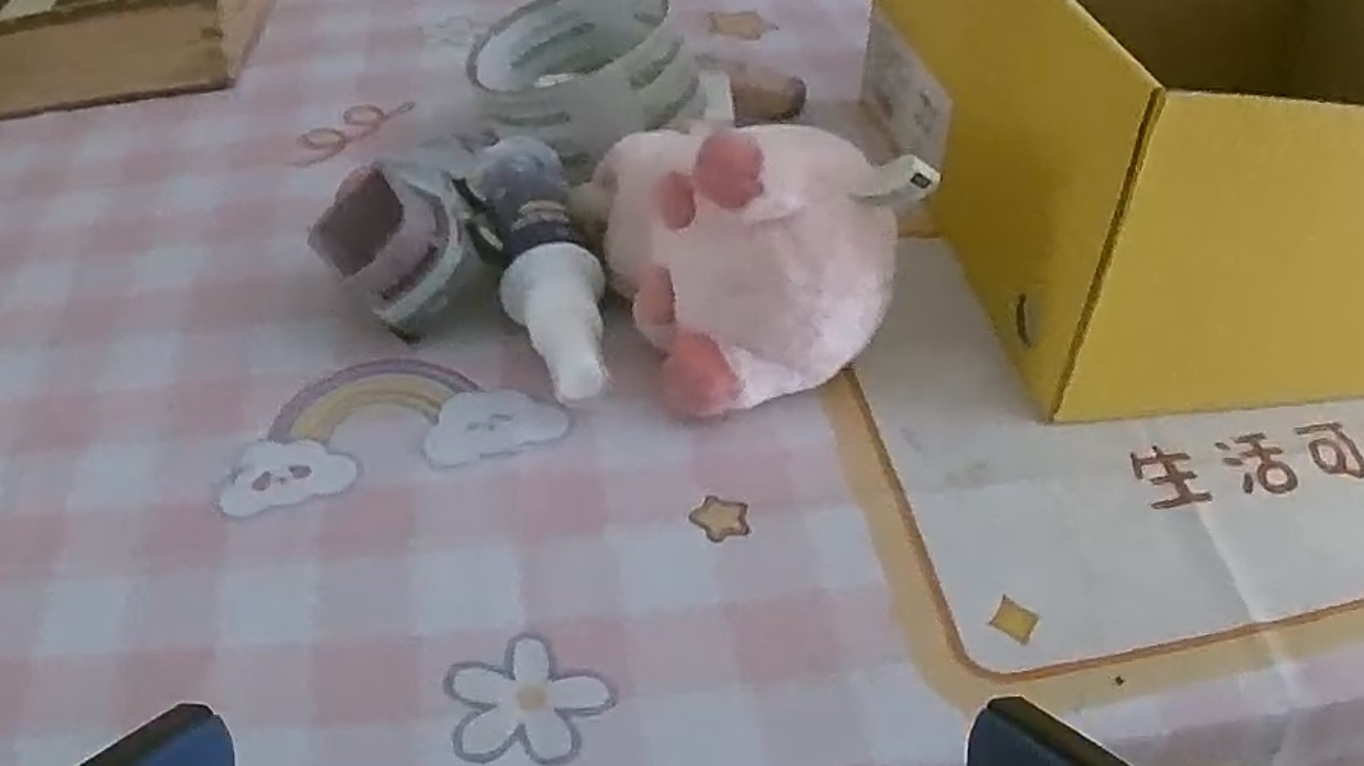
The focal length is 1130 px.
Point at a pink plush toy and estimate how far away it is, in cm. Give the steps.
Location: (753, 275)
Edge pixels: (625, 294), (919, 196)
Size in the image = sqrt((919 - 625)**2 + (294 - 196)**2) = 310 px
Physical size ~ 9.3 cm
Distance from the camera = focal length * physical size / size in the image = 1130 * 9.3 / 310 = 33.9 cm
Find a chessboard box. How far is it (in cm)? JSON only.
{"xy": [133, 3], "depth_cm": 47.4}
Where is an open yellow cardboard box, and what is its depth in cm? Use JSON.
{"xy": [1207, 215], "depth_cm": 28.5}
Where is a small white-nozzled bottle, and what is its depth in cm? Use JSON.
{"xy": [549, 290], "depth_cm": 34.5}
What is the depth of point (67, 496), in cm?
31.8
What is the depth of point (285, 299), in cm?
38.5
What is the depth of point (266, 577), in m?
0.298
